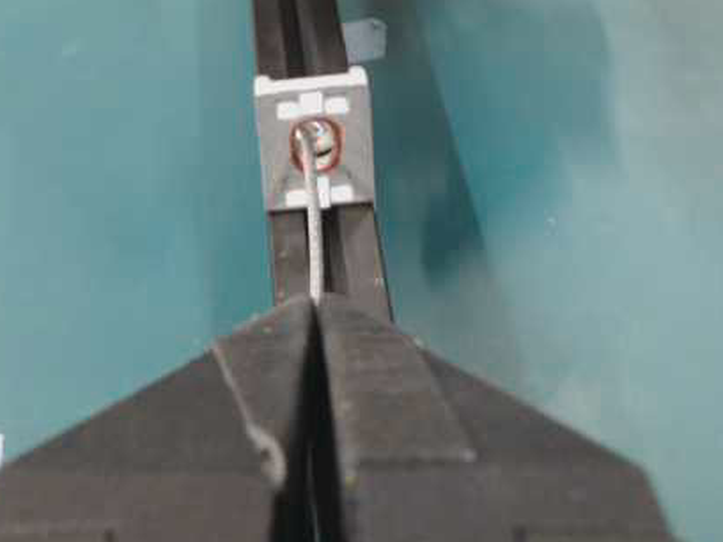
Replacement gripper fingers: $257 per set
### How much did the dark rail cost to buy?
I can't tell its price from the photo.

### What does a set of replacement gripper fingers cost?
$257 per set

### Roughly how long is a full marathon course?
About 42.2 kilometres

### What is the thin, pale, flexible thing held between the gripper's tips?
A wire or cord

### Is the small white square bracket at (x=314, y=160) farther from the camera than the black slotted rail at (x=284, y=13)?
No

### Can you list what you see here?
Gripper fingers, a wire, a bracket, a dark rail, a teal surface

